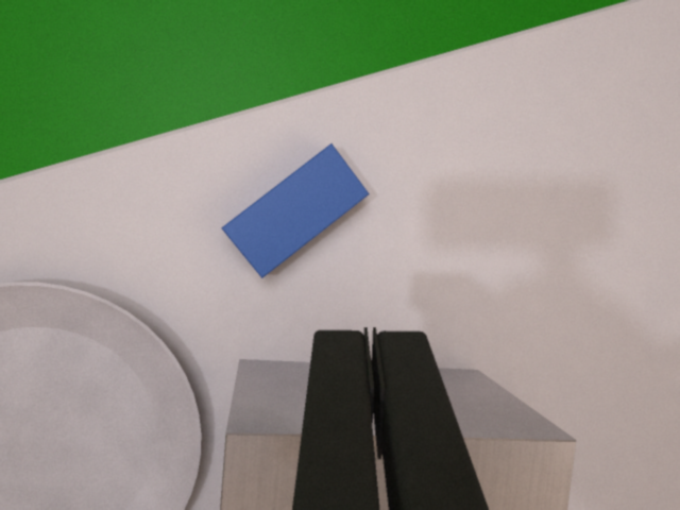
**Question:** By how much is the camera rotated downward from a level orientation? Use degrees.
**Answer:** 80 degrees

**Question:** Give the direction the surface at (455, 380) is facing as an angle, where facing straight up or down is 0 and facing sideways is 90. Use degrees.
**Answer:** 90 degrees

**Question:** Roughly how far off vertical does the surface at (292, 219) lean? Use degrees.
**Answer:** 90 degrees

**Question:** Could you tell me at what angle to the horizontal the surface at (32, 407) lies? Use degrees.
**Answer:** 0 degrees

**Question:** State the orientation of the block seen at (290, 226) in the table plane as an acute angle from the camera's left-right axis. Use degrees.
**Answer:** 38 degrees

